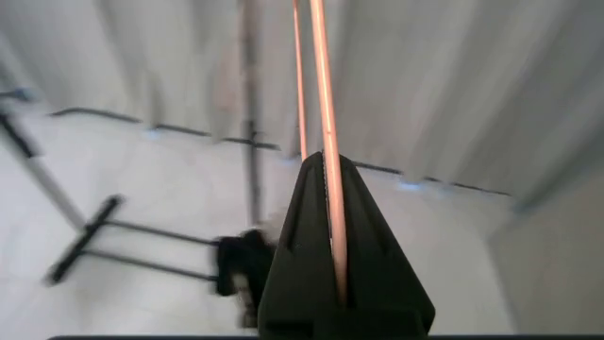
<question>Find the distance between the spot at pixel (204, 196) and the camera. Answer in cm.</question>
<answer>Its depth is about 144.0 cm.</answer>
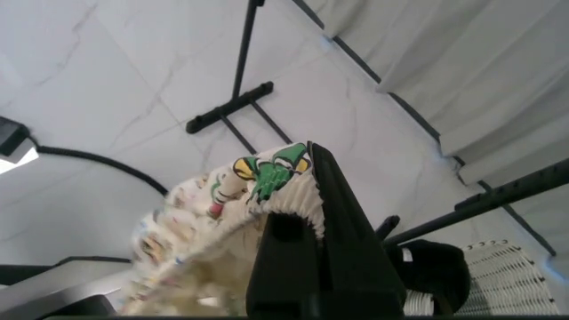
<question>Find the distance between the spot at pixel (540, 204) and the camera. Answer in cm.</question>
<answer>Its depth is about 115.9 cm.</answer>
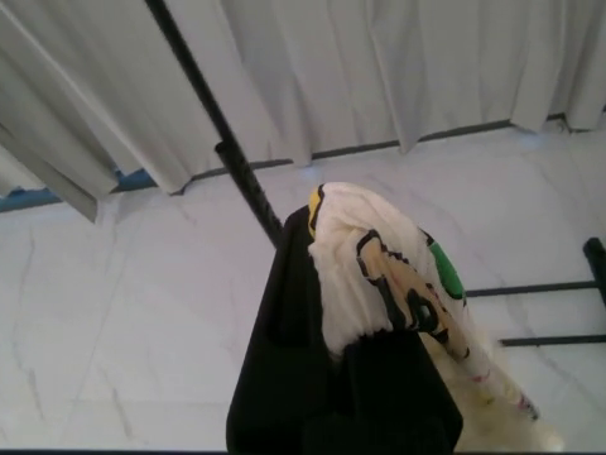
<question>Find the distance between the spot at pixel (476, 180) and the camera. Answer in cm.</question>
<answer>Its depth is about 138.0 cm.</answer>
